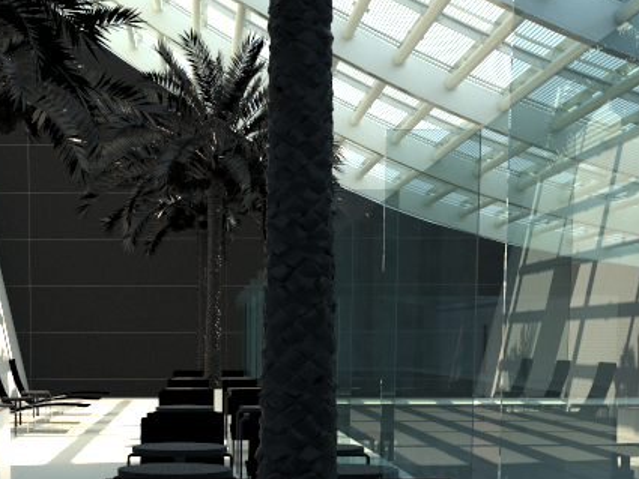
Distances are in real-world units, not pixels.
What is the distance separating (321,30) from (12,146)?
3109 cm

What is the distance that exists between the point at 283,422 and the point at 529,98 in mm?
1406

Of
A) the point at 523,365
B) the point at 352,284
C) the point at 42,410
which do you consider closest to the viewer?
the point at 523,365

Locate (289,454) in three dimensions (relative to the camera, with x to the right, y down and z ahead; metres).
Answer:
(-0.10, 0.79, 4.85)

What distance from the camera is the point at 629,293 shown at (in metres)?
4.55

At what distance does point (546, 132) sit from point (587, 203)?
267 millimetres

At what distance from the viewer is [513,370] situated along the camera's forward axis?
449 centimetres

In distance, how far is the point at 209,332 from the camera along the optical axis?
78.0 feet

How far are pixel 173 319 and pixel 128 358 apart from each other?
1594mm

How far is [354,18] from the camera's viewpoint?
21815 mm

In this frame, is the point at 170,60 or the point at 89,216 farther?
the point at 89,216

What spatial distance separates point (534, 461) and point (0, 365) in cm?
2752

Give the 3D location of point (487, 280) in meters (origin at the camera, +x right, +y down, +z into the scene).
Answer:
(0.87, 0.23, 7.12)

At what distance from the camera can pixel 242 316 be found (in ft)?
98.2

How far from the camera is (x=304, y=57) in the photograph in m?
5.02

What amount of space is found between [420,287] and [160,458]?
4.20 meters

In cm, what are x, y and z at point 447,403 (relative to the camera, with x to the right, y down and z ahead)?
(70, 90, 733)

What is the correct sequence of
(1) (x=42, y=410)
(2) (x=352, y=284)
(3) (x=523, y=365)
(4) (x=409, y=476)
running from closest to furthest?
(3) (x=523, y=365), (4) (x=409, y=476), (2) (x=352, y=284), (1) (x=42, y=410)

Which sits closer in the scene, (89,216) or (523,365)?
(523,365)

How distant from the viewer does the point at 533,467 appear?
4.48 m

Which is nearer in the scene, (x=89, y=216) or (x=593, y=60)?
(x=593, y=60)

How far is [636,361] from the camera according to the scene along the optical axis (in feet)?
14.9

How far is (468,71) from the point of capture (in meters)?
21.7
